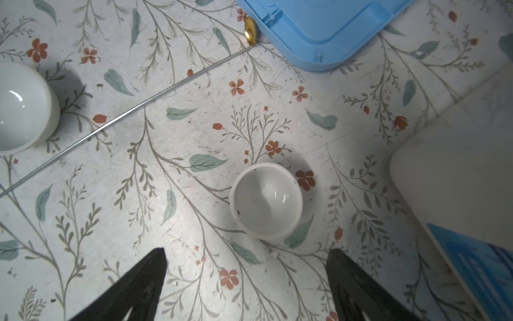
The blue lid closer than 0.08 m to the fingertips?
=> Nope
